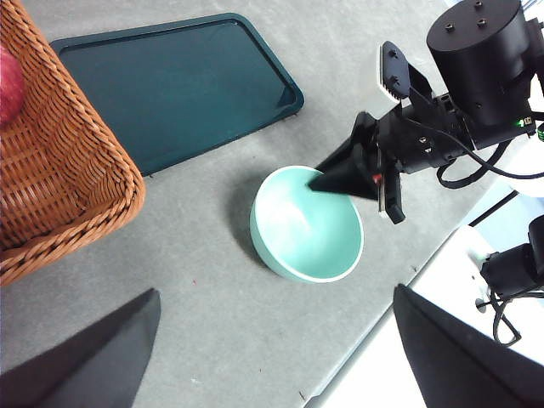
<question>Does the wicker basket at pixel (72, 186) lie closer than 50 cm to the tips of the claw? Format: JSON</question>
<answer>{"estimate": true}</answer>
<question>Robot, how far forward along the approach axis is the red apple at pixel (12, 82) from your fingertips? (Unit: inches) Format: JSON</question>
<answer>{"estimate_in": 7.4}</answer>
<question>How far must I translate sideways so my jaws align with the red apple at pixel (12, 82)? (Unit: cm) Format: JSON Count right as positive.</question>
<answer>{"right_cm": -19.4}</answer>
